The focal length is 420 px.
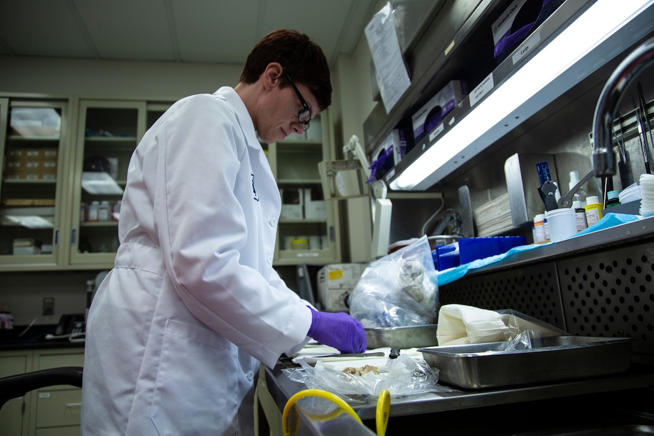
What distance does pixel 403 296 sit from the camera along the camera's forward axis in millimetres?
1197

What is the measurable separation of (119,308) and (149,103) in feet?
8.04

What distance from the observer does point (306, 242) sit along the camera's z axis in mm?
2879

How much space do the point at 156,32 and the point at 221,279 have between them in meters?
2.69

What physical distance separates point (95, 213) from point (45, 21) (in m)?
1.26

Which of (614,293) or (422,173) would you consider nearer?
(614,293)

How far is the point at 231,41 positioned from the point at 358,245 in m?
1.70

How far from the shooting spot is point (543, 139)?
4.07ft

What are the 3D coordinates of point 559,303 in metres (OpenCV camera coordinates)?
(0.49, 0.18, 0.89)

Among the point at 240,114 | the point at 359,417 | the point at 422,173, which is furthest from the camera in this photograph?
the point at 422,173

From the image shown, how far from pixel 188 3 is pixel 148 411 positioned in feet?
8.38

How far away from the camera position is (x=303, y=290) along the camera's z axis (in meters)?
2.53

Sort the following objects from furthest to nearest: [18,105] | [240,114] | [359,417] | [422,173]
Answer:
1. [18,105]
2. [422,173]
3. [240,114]
4. [359,417]

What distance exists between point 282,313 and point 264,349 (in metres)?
0.07

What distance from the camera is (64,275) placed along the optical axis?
9.17 feet

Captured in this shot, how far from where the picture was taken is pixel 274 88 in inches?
41.6

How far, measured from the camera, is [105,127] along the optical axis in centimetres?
287

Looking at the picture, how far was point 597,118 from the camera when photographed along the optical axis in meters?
0.42

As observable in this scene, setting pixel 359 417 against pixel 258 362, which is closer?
pixel 359 417

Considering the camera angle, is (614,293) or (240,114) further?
(240,114)

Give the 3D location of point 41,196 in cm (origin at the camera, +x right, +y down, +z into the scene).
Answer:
(-185, -14, 271)

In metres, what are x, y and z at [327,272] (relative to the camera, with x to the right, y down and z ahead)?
(0.00, 0.30, 2.30)

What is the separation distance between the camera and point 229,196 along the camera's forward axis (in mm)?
768
